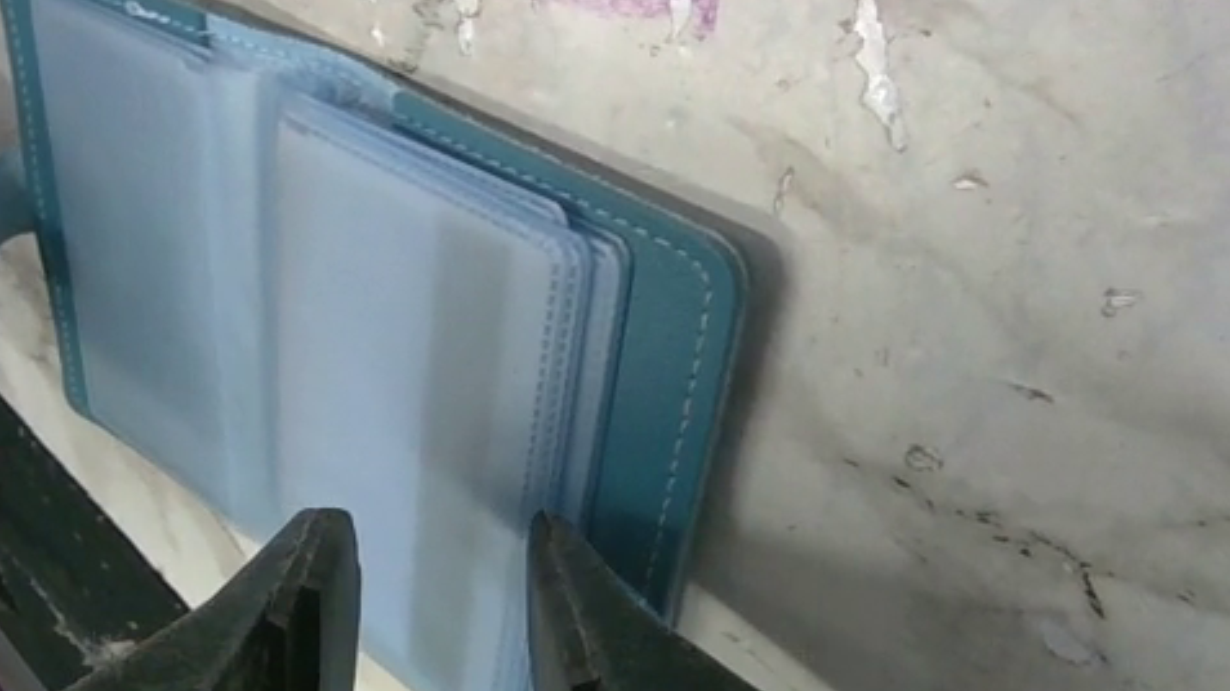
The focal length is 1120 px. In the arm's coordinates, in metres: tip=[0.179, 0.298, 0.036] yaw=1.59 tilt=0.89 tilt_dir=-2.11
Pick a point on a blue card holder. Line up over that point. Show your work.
Blue card holder: at (400, 326)
Spot straight below the gripper: (508, 496)
Offset right in the image ≈ -0.021 m
Offset up in the image ≈ 0.020 m
Image right, in the arm's axes = (cos(yaw), sin(yaw)) = (cos(1.59), sin(1.59)) = (-0.019, 1.000)
Image up, in the arm's axes = (-sin(yaw), cos(yaw)) = (-1.000, -0.019)
Move = offset right · image right + offset up · image up = -0.021 · (-0.019, 1.000) + 0.020 · (-1.000, -0.019) = (-0.020, -0.021) m
New position = tip + move = (0.179, 0.298) + (-0.020, -0.021) = (0.159, 0.277) m
Length of the move = √((-0.020)² + (-0.021)²) = 0.029 m
Lined up before the move (within 0.02 m)? 0.029 ≥ 0.02, so no
